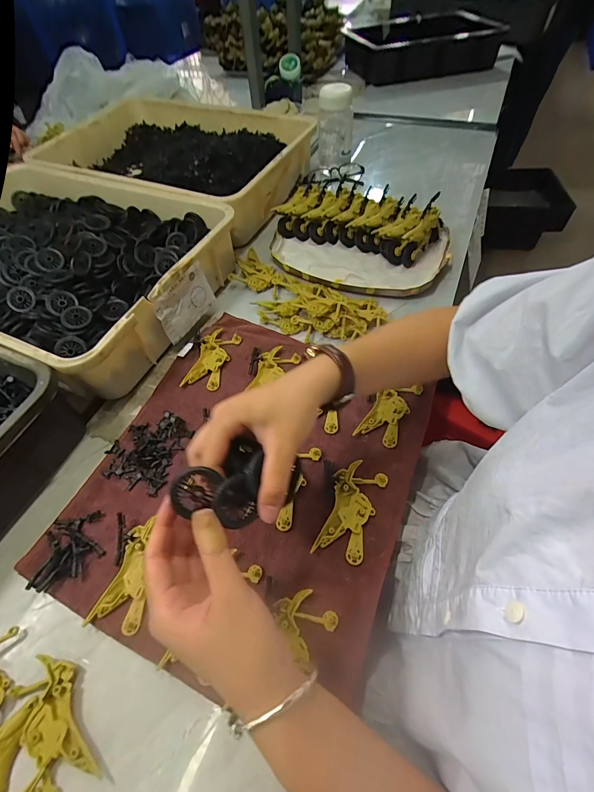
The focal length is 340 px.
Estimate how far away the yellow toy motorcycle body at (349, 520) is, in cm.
36.1
